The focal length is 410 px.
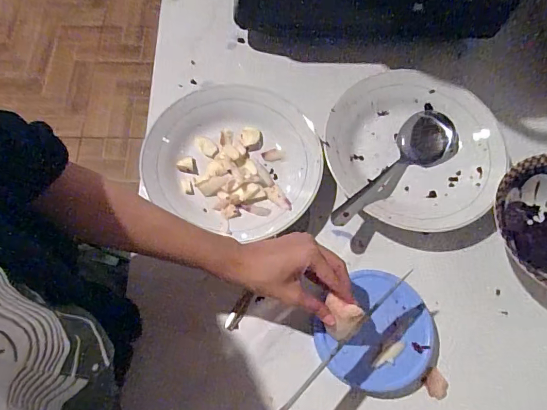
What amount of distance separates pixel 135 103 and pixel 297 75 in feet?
3.038

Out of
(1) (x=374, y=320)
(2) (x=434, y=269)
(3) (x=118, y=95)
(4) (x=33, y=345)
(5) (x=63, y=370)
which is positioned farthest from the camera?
(3) (x=118, y=95)

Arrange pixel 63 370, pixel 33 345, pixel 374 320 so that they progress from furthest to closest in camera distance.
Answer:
pixel 374 320 → pixel 63 370 → pixel 33 345

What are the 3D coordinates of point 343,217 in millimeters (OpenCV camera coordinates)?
(78, 14, 464)

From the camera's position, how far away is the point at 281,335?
1.517 ft

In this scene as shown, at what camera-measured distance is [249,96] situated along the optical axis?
532 millimetres

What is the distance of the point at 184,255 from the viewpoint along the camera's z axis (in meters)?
0.389

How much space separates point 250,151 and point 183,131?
90mm

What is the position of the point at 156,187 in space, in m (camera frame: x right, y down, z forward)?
(-0.141, -0.021, 0.493)

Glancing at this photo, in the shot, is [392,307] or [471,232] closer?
[392,307]

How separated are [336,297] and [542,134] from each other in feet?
1.263

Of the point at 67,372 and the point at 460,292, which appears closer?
the point at 67,372

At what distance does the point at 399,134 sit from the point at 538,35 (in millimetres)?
242

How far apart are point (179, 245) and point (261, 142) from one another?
8.20 inches

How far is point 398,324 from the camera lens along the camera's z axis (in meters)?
0.453

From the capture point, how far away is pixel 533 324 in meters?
0.480

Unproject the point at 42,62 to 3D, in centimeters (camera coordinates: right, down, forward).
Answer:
(-81.9, -50.4, 143.2)

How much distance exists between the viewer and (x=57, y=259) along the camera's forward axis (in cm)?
33.5

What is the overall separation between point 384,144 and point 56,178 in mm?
389

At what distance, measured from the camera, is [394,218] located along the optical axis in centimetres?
48.5

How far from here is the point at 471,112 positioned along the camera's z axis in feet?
1.784

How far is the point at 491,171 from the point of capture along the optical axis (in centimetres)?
50.8

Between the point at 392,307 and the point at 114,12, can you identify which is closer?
the point at 392,307
